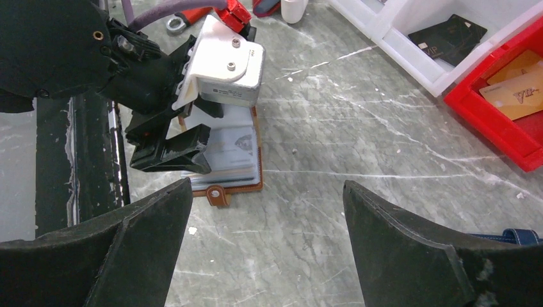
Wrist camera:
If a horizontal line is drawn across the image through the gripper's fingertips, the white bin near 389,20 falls above it.
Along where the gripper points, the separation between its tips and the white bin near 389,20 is 28.2cm.
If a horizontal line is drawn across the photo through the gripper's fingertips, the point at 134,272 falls below it.
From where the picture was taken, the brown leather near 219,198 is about 32.5cm away.
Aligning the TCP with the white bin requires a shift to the right.
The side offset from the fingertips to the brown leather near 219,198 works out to 6.1cm left.
